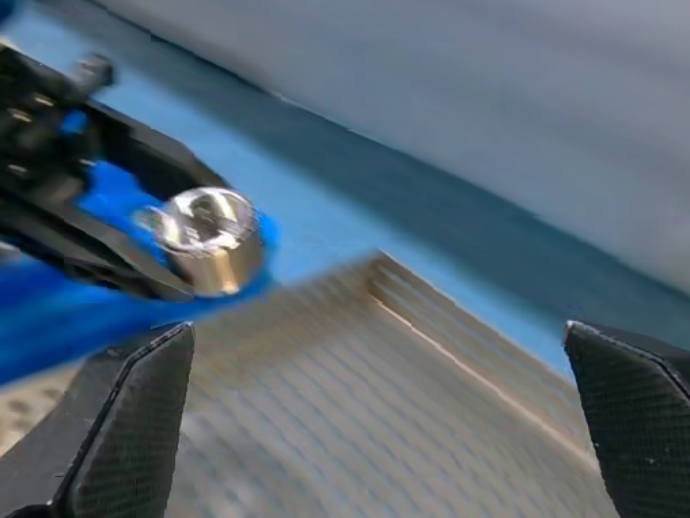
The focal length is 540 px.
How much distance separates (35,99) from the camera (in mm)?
203

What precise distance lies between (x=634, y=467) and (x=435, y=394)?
276 mm

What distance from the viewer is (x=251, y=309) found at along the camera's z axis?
13.10 inches

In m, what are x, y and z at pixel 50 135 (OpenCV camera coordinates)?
(-0.117, -0.049, 0.209)

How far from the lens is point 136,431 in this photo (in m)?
0.07

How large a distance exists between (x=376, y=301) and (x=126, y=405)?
1.163 ft

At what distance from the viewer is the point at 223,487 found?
10.16 inches

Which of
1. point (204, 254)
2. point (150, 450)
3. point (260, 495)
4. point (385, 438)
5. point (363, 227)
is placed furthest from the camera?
point (363, 227)

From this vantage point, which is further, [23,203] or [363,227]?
[363,227]

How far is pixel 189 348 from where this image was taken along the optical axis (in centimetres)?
9.9

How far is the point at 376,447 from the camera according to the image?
0.30m

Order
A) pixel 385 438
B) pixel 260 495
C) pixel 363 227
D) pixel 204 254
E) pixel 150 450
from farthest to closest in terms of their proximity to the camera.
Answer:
pixel 363 227
pixel 385 438
pixel 260 495
pixel 204 254
pixel 150 450

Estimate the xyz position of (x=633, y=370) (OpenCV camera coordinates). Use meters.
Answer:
(0.043, 0.017, 0.082)

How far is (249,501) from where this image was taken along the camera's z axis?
0.26 meters

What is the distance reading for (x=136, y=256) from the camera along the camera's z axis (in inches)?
8.05

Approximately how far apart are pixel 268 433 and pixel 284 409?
0.02 meters

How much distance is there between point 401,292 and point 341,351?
77 mm

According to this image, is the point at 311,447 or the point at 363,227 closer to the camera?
the point at 311,447

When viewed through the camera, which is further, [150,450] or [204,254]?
[204,254]

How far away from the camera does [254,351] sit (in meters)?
0.34

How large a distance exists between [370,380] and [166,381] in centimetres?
27.2

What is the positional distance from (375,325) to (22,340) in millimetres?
229

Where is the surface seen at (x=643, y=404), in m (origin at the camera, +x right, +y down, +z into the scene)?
(0.043, 0.021, 0.080)
